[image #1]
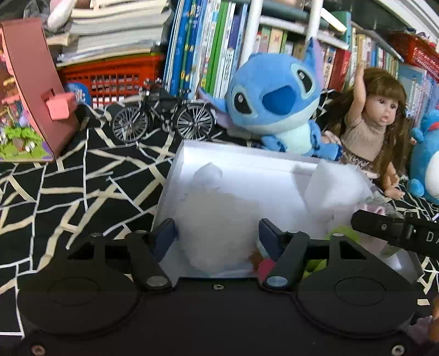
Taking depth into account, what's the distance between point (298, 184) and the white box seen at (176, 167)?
0.169 meters

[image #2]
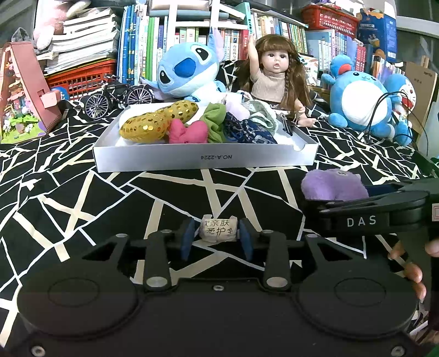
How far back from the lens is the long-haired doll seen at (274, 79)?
0.453 meters

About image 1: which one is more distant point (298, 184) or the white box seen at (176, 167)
point (298, 184)

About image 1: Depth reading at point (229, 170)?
0.276 meters

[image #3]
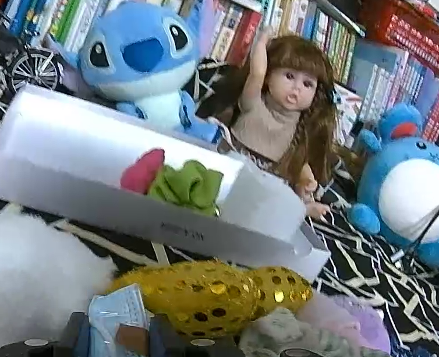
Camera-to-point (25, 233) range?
0.187 meters

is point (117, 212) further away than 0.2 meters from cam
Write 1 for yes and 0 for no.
1

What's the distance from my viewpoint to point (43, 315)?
0.160 meters

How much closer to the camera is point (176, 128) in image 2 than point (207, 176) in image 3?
0.074 meters

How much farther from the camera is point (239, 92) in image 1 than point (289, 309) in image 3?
0.039 meters

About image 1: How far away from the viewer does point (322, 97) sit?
0.351 meters

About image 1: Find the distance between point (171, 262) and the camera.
0.157 meters

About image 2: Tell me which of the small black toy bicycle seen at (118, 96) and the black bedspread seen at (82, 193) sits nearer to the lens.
the black bedspread

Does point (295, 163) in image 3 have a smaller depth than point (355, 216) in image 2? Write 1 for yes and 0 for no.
0

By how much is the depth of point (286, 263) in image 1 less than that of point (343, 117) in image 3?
0.685 meters

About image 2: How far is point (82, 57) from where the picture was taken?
0.360 meters

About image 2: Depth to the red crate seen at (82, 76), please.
0.396 meters

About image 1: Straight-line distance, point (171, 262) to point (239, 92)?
0.228 meters

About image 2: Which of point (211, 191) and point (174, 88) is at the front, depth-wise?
point (211, 191)

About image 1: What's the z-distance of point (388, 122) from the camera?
0.266 meters

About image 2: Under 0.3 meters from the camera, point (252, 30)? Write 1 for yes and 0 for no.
0

